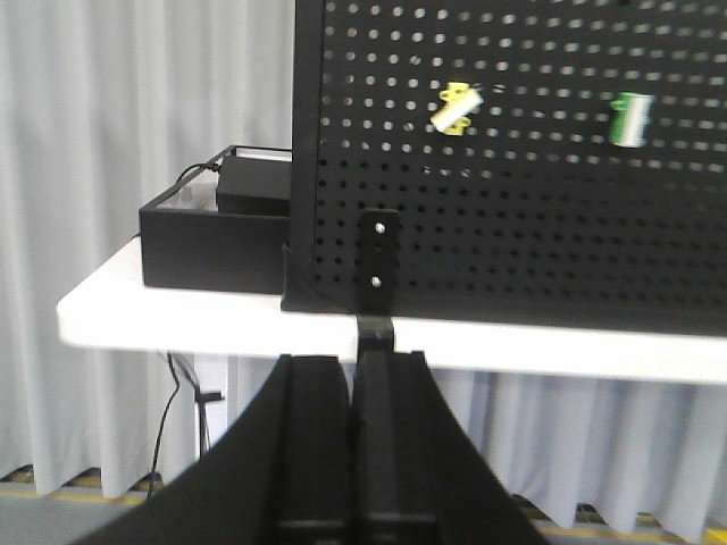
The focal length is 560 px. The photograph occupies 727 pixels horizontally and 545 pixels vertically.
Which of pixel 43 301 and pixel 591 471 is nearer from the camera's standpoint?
pixel 43 301

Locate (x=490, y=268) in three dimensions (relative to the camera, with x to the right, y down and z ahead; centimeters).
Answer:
(11.6, 1.7, 46.6)

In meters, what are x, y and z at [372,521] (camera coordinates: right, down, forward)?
(0.003, 0.035, 0.072)

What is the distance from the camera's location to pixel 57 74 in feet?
3.666

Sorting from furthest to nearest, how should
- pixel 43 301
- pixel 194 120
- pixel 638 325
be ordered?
pixel 43 301 → pixel 194 120 → pixel 638 325

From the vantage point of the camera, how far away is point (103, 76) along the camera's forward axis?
3.636ft

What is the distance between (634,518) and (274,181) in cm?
136.4

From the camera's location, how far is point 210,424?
2.509 feet

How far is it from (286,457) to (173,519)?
0.93 inches

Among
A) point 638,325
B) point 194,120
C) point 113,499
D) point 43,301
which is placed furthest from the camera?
point 113,499

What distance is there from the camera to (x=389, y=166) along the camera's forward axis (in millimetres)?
438

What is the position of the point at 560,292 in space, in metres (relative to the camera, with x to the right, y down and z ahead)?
(0.175, 0.037, 0.468)

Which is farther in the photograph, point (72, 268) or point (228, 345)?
point (72, 268)

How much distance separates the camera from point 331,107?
42.3 cm

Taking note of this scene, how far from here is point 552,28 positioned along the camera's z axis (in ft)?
1.336

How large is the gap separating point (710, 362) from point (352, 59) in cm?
37.5

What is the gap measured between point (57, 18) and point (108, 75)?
13.3 centimetres

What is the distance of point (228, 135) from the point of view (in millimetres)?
1151

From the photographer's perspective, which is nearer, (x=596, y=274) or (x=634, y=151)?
(x=634, y=151)

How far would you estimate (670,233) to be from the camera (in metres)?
0.453

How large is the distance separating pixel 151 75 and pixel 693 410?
1.393m

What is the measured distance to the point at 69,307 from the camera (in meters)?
0.454

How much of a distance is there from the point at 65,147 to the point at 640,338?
1121 mm
